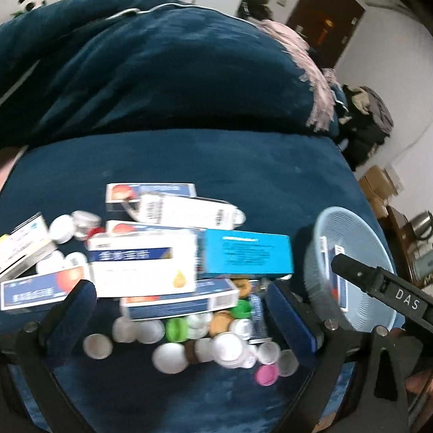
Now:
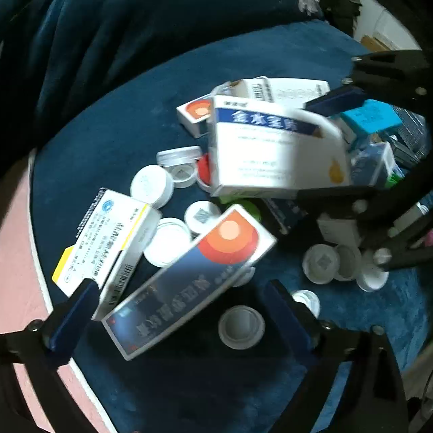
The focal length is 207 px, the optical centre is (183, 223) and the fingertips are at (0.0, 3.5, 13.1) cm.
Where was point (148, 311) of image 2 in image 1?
[21, 291]
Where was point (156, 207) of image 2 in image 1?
[55, 243]
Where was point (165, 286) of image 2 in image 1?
[33, 283]
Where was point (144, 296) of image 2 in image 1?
[23, 282]
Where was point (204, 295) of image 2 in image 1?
[46, 298]
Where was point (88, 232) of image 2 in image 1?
[17, 234]
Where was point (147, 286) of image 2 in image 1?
[27, 278]
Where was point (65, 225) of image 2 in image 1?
[11, 217]
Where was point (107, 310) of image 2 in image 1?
[6, 279]
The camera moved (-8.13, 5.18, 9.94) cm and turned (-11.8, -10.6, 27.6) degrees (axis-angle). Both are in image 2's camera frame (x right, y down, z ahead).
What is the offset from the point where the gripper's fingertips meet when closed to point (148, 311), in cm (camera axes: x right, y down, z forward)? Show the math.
Same point in image 1: (21, 291)
Lens distortion: too large to triangulate
Depth ≈ 12.4 cm
Right of the camera ≈ -2.2 cm
Down from the camera ≈ 5.7 cm
From the fingertips = (right, down, depth) − fingertips = (-2.2, 5.7, 12.4) − (0.0, 3.5, 13.1) = (-2.2, 2.2, -0.7) cm
If I closed now, would that point be between the fingertips? no
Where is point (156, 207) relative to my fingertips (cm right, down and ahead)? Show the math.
Same point in image 1: (55, 243)
Lens distortion: too large to triangulate
Depth ≈ 17.6 cm
Right of the camera = (x − centre x) × depth ÷ focal length = (156 − 183) × 17.6 ÷ 207 = -2.3 cm
Down from the camera = (y − centre y) × depth ÷ focal length = (207 − 223) × 17.6 ÷ 207 = -1.4 cm
From the fingertips = (right, down, depth) − fingertips = (-2.3, -1.4, 17.6) − (0.0, 3.5, 13.1) = (-2.3, -4.9, 4.5) cm
If I closed now, would that point be between the fingertips? no
